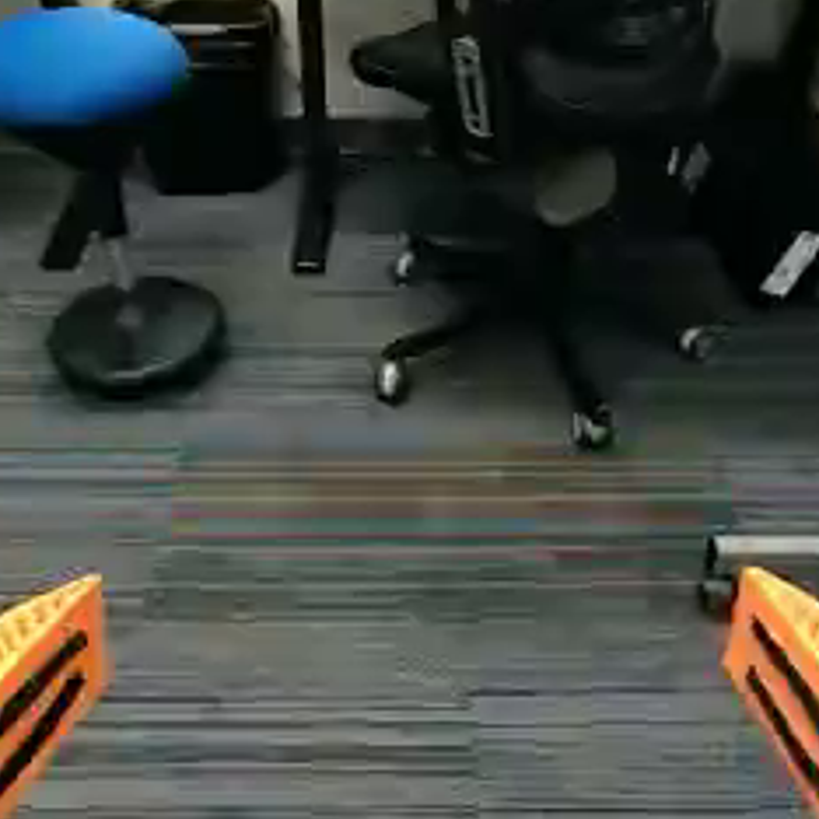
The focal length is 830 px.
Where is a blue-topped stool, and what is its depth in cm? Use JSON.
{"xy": [68, 82], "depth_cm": 108.9}
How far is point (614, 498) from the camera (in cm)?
130.5
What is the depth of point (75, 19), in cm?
119.3
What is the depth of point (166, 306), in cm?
155.2
